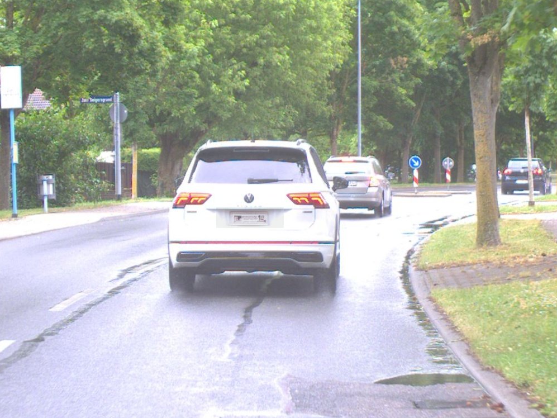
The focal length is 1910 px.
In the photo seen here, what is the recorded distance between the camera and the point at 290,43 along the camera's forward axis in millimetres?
75735

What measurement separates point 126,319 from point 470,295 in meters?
3.97

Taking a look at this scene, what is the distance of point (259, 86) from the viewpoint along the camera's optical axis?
73.9 metres

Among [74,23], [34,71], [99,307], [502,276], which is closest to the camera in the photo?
[99,307]

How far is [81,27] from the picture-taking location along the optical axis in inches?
1783

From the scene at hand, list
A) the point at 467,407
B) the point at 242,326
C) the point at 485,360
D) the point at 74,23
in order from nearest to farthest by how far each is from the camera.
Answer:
the point at 467,407, the point at 485,360, the point at 242,326, the point at 74,23

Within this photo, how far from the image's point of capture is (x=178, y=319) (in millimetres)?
17941

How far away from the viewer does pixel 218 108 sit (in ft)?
253

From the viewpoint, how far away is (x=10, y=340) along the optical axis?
1553 cm

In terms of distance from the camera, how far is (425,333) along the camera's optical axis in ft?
54.7

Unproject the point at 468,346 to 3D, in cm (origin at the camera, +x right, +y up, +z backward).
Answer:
(154, -111, -1559)

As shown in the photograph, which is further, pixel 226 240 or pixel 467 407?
pixel 226 240

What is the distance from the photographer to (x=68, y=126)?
52.1m

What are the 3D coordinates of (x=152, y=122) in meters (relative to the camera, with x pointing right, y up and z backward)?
(-4.52, 3.10, -68.53)

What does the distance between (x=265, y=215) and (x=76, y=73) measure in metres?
32.3

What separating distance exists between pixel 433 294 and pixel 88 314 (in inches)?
175

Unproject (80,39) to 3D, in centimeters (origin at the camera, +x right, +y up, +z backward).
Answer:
(-487, 414, -4696)

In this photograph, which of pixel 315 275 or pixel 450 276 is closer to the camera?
pixel 315 275

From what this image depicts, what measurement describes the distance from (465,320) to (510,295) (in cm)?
214

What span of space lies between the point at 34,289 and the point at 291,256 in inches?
144

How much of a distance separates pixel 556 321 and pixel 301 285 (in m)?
3.63

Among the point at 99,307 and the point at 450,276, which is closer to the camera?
the point at 99,307

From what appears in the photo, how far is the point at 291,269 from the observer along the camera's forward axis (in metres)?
19.5
